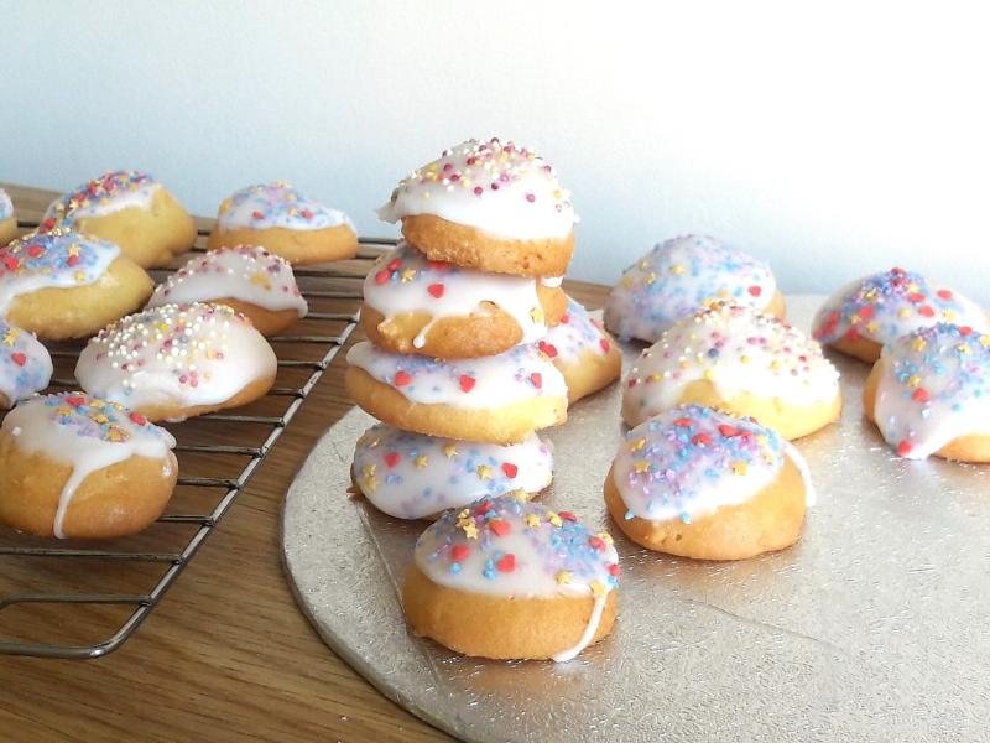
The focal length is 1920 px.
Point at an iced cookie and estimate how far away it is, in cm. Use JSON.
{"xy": [511, 582], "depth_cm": 48.6}
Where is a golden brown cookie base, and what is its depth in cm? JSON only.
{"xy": [453, 416], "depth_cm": 52.8}
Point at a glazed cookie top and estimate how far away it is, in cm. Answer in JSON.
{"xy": [464, 375], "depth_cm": 52.8}
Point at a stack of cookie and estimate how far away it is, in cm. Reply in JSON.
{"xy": [465, 332], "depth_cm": 52.2}
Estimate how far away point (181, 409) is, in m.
0.60
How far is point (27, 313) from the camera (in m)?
0.66
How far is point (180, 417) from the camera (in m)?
0.61
